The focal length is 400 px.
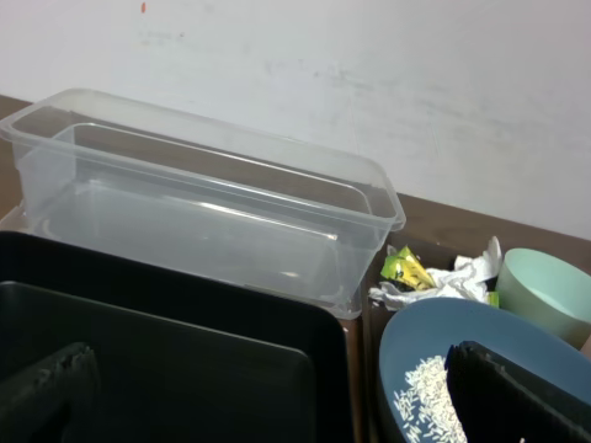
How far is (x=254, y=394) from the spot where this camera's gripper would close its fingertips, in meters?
0.194

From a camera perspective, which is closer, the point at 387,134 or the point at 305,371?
the point at 305,371

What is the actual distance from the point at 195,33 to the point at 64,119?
0.241 meters

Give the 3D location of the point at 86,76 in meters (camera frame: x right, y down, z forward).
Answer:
(-0.303, -0.210, 0.560)

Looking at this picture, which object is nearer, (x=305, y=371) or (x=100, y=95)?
(x=305, y=371)

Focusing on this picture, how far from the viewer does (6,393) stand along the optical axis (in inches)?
2.62

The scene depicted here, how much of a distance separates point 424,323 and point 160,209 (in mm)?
234

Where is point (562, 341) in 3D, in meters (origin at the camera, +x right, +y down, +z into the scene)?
(0.213, 0.096, 0.331)

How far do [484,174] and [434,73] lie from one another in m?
0.183

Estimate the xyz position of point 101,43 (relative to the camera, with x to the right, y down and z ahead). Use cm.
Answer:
(-27.0, -24.7, 53.7)

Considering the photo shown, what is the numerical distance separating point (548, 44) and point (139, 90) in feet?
1.856

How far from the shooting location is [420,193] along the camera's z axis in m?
0.657

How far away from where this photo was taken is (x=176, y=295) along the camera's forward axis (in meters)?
0.293

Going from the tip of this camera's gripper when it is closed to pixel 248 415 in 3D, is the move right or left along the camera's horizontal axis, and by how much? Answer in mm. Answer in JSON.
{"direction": "left", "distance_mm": 24}

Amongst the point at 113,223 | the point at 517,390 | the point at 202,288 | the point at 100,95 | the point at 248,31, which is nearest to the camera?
the point at 517,390

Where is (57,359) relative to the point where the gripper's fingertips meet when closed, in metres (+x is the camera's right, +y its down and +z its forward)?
(-0.043, -0.005, -0.015)

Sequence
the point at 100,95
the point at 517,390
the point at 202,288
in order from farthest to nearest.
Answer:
the point at 100,95 > the point at 202,288 > the point at 517,390

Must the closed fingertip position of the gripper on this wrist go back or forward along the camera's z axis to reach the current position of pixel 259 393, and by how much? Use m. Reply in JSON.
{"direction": "forward", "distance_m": 0.176}

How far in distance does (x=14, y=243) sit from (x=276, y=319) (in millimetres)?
199

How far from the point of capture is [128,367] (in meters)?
0.257

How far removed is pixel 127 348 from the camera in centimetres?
26.9

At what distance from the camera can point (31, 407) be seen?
0.069m

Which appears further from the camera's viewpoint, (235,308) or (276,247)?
(276,247)

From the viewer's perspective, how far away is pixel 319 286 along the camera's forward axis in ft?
1.181

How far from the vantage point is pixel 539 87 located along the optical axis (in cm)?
57.6

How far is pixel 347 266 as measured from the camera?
0.346 meters

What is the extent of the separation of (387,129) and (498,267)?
25.4 centimetres
